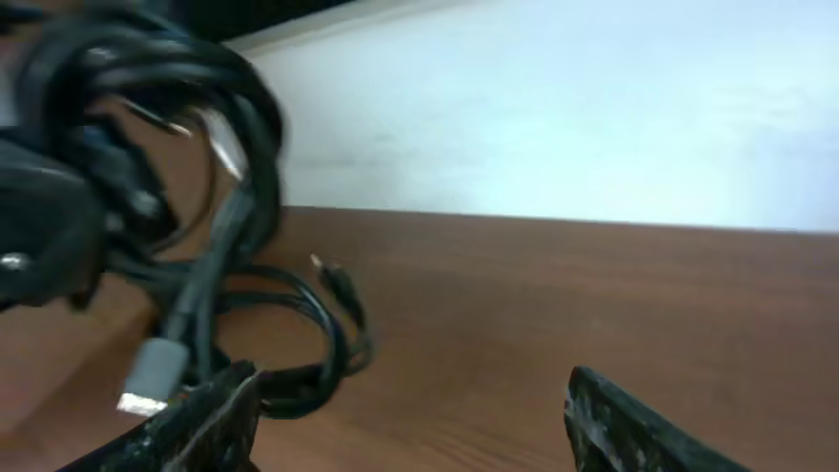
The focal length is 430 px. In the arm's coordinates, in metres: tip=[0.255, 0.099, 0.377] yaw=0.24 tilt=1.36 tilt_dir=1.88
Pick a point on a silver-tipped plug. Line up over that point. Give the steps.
Silver-tipped plug: at (148, 374)
Spot straight below the gripper: below the picture
Error right in the picture ~ -0.090 m
Error up in the picture ~ 0.024 m
Picture right, in the arm's axes = (cos(yaw), sin(yaw)) = (cos(0.24), sin(0.24)) = (0.971, 0.238)
Picture up, in the arm's axes = (-sin(yaw), cos(yaw)) = (-0.238, 0.971)
Move = error right * picture right + error up * picture up = -0.090 * (0.971, 0.238) + 0.024 * (-0.238, 0.971) = (-0.093, 0.002) m
Target = tip + move = (0.255, 0.099) + (-0.093, 0.002) = (0.162, 0.101) m
Distance to move = sqrt((-0.093)**2 + 0.002**2) = 0.093 m
Lined up before moving (within 0.02 m)? 0.093 >= 0.02, so no
